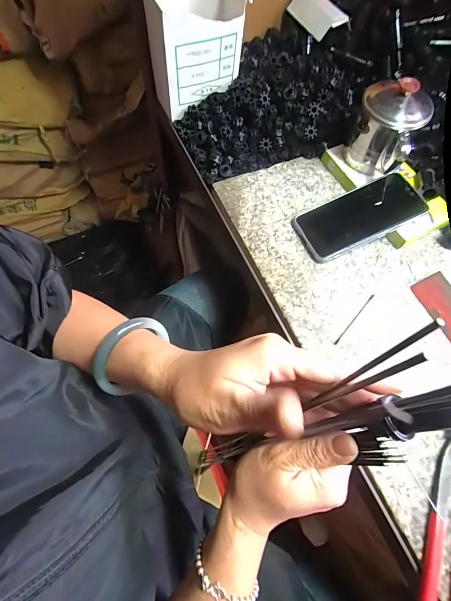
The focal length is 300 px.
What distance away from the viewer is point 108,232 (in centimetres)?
126.9

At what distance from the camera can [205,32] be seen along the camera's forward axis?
0.393 metres

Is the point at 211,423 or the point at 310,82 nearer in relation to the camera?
the point at 211,423

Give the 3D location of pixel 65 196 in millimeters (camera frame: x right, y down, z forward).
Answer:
(-620, -405, 1182)

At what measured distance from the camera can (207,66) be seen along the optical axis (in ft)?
1.420

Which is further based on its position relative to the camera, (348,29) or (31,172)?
(31,172)

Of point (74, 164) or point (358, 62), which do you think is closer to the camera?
point (358, 62)

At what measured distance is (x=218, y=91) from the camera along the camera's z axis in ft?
1.555

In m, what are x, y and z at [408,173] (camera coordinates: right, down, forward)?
(0.256, -0.177, 0.425)

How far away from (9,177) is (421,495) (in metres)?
1.335

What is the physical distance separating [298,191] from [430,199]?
0.173 meters

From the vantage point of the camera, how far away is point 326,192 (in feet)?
1.437

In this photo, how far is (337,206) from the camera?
0.416m

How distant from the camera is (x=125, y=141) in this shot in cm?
101.0

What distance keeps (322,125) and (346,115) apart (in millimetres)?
40

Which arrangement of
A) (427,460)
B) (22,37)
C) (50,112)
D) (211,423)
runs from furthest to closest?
(50,112) > (22,37) > (427,460) > (211,423)

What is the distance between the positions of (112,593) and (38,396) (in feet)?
0.494

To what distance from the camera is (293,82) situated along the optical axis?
44.0 cm

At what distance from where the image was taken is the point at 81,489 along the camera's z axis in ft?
0.676

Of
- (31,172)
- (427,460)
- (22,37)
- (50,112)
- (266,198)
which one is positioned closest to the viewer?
(427,460)

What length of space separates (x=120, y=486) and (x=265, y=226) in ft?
1.080

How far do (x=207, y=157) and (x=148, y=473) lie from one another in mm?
423

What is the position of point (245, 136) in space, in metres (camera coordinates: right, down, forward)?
(0.031, -0.245, 0.454)
